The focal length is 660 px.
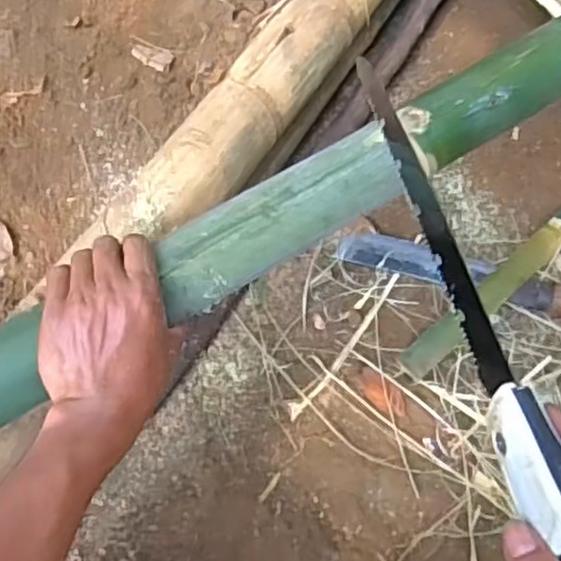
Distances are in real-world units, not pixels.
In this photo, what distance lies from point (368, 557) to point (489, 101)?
1.343 ft

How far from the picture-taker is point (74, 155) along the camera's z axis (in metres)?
0.622

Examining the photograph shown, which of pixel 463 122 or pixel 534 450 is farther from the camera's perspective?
pixel 463 122

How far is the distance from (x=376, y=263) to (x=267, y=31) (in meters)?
0.269

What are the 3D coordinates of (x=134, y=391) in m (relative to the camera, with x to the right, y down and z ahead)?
(-0.093, 0.070, 0.425)

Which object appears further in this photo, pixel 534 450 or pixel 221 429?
pixel 221 429

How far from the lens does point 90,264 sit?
0.449 meters

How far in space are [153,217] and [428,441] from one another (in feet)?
1.106

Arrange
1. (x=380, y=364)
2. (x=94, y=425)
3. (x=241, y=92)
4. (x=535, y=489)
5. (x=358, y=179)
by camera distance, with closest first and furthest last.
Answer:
(x=535, y=489) < (x=94, y=425) < (x=358, y=179) < (x=241, y=92) < (x=380, y=364)

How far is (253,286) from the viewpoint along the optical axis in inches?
27.78

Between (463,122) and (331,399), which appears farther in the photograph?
(331,399)

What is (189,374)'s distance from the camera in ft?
2.184

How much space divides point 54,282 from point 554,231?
52.2 cm

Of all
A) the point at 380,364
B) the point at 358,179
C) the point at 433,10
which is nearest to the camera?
the point at 358,179

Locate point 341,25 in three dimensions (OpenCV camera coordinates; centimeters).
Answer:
(6.3, -26.5, 66.9)

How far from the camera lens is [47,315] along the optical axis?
0.431 meters

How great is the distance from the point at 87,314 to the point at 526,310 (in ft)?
1.522

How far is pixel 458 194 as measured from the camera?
755mm

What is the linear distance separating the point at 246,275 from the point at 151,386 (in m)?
0.105

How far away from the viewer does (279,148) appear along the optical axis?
70.4 centimetres

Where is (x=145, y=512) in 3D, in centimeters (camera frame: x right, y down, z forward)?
(-12.4, 21.2, 62.1)

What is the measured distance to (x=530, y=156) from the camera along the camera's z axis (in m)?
0.776

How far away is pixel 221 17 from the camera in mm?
677
